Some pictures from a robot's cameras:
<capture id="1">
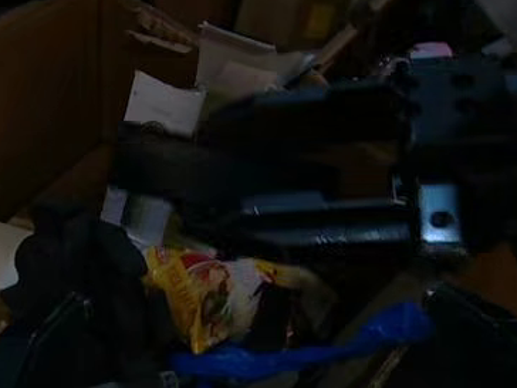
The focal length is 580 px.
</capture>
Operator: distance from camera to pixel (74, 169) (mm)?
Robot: 492 millimetres
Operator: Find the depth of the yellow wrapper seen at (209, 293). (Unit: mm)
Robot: 363 millimetres
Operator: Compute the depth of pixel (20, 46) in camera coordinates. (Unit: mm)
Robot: 364 millimetres
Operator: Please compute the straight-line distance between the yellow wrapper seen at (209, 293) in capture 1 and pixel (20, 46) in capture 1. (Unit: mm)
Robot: 198 millimetres
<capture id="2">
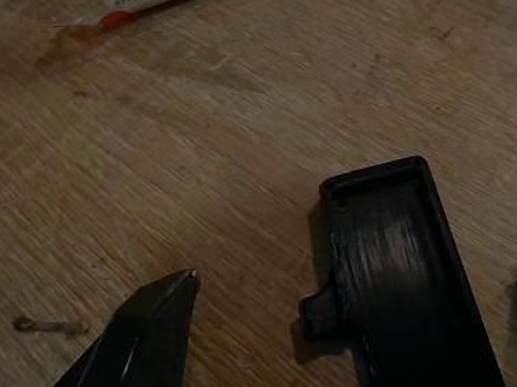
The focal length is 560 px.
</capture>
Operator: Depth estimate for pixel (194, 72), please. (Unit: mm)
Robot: 151 millimetres
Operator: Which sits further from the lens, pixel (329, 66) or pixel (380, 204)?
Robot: pixel (329, 66)
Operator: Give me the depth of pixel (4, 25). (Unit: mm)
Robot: 180 millimetres
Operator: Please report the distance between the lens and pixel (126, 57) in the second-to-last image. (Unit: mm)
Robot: 417 millimetres
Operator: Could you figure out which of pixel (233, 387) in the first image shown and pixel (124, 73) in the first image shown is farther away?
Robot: pixel (124, 73) in the first image shown
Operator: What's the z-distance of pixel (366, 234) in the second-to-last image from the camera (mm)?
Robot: 155 millimetres
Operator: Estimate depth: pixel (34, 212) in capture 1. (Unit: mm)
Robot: 343 millimetres
